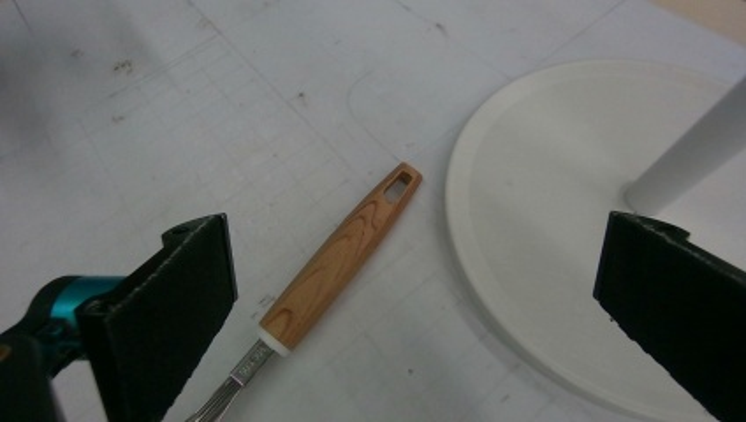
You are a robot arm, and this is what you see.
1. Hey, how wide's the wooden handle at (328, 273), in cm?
2.2 cm
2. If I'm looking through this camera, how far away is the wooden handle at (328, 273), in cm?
18.9 cm
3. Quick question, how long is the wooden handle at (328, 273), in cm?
11.6 cm
